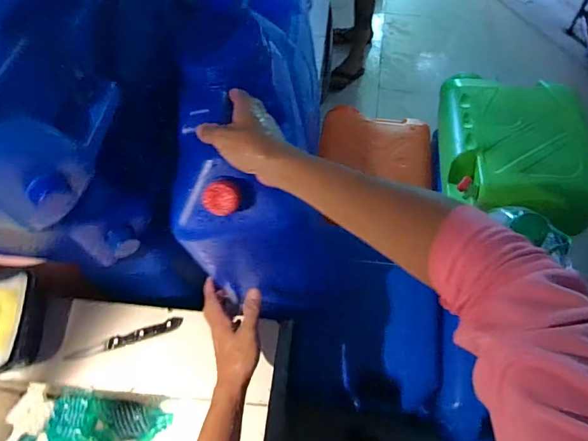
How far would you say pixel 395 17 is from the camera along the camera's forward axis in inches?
88.20

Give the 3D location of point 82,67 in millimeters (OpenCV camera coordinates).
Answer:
(-260, -189, 531)

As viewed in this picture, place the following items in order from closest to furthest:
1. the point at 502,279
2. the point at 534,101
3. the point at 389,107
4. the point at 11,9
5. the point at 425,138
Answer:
the point at 502,279 < the point at 11,9 < the point at 534,101 < the point at 425,138 < the point at 389,107

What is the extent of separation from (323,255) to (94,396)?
623mm

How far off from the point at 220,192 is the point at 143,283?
1.493ft

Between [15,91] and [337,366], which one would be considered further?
[337,366]

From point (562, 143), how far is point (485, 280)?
77.5cm

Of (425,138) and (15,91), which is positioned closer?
(15,91)

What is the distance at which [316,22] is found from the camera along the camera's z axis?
4.101ft

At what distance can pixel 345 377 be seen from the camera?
883 mm

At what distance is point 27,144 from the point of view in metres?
0.458

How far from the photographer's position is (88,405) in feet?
3.198

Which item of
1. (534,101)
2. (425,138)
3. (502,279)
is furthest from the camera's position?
(425,138)

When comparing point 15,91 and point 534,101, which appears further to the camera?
point 534,101

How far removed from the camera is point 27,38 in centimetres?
45.9

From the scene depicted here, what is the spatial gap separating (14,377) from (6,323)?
0.271 feet

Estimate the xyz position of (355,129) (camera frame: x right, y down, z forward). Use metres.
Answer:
(0.188, -0.275, 1.237)

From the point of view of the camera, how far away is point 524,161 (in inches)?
33.92

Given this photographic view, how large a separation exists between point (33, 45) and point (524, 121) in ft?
3.074

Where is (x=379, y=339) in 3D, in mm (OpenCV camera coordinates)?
(192, 265, 901)

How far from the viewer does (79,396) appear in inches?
38.69

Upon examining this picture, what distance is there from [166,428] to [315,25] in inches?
45.74

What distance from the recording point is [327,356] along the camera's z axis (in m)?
0.896
